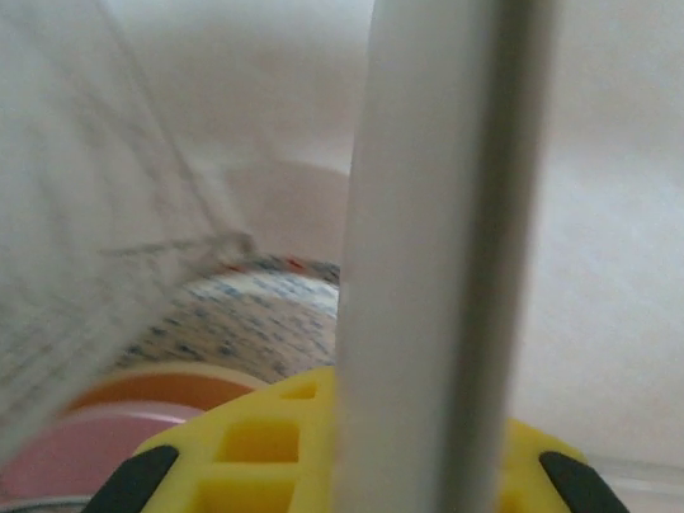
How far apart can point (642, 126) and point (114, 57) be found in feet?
1.315

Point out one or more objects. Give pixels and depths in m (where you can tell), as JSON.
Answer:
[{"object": "checked plate", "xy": [439, 194]}, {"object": "pink plate", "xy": [76, 446], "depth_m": 0.256}, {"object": "orange plate", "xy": [165, 385], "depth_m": 0.281}, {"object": "speckled plate", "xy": [253, 314], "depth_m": 0.345}]

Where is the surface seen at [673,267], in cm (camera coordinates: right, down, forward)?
(30.1, 1.0, 44.1)

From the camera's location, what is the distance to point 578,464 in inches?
2.39

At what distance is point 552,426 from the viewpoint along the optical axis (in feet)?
2.511

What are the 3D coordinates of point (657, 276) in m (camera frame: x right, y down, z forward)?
(0.296, 0.019, 0.455)

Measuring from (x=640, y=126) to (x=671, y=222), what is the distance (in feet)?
0.352

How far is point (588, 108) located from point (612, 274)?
0.635 ft

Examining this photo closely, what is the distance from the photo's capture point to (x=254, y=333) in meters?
0.352

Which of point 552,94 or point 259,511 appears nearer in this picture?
point 259,511

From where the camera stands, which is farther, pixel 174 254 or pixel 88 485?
pixel 174 254

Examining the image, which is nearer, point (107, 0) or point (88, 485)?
point (88, 485)

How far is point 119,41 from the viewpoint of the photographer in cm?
38.9

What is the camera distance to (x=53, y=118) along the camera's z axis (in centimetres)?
33.5

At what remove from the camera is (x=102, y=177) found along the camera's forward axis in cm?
38.3

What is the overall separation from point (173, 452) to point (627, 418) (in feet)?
2.573

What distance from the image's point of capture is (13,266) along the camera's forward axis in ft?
1.033

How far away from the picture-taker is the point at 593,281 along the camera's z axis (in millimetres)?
483
